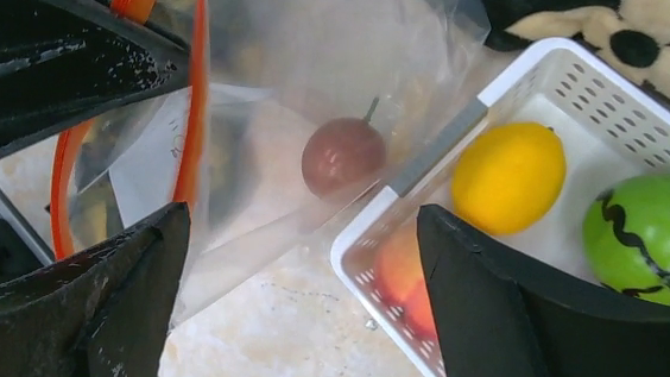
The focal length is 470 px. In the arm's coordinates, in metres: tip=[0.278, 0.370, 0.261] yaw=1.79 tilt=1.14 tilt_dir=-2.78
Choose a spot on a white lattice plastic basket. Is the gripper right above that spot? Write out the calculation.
White lattice plastic basket: pixel (618, 133)
Going straight down, the gripper lands at: (382, 242)
Offset right in the image ~ 0.162 m
Offset up in the image ~ 0.073 m
Image right, in the arm's axes = (cos(yaw), sin(yaw)) = (cos(1.79), sin(1.79)) = (-0.217, 0.976)
Image up, in the arm's axes = (-sin(yaw), cos(yaw)) = (-0.976, -0.217)
Move = offset right * image right + offset up * image up = 0.162 * (-0.217, 0.976) + 0.073 * (-0.976, -0.217) = (-0.106, 0.142) m
Goal = tip + move = (0.278, 0.370) + (-0.106, 0.142) = (0.172, 0.512) m
Distance to move = sqrt((-0.106)**2 + 0.142**2) = 0.177 m
Lined up (within 0.02 m)? 0.177 >= 0.02, so no
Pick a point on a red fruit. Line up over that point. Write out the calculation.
Red fruit: pixel (399, 275)
Going straight down, the gripper lands at: (382, 242)
Offset right in the image ~ 0.013 m
Offset up in the image ~ -0.021 m
Image right, in the arm's axes = (cos(yaw), sin(yaw)) = (cos(1.79), sin(1.79)) = (-0.217, 0.976)
Image up, in the arm's axes = (-sin(yaw), cos(yaw)) = (-0.976, -0.217)
Move = offset right * image right + offset up * image up = 0.013 * (-0.217, 0.976) + (-0.021) * (-0.976, -0.217) = (0.018, 0.017) m
Goal = tip + move = (0.278, 0.370) + (0.018, 0.017) = (0.296, 0.387) m
Distance to move = sqrt(0.018**2 + 0.017**2) = 0.025 m
Already lined up (within 0.02 m)? 0.025 >= 0.02, so no
